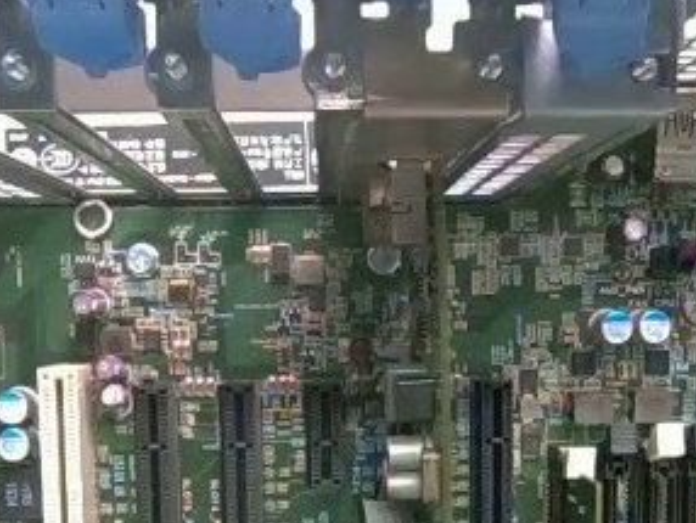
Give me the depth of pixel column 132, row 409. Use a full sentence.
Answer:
The range from the camera to pixel column 132, row 409 is 22.7 cm.
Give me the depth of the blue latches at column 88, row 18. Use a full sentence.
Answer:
The range from the camera to the blue latches at column 88, row 18 is 11.5 cm.
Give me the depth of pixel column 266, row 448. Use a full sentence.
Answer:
The range from the camera to pixel column 266, row 448 is 23.0 cm.
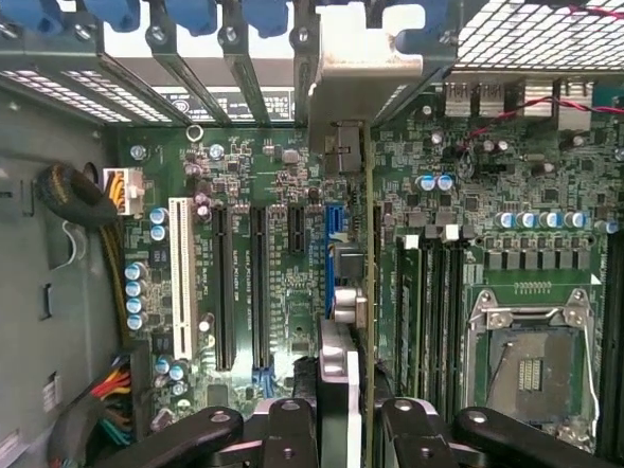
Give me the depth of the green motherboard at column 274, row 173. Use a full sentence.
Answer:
The range from the camera to the green motherboard at column 274, row 173 is 22.7 cm.
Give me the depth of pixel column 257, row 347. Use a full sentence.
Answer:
The range from the camera to pixel column 257, row 347 is 23.1 cm.
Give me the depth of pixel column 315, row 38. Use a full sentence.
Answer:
The range from the camera to pixel column 315, row 38 is 11.9 cm.
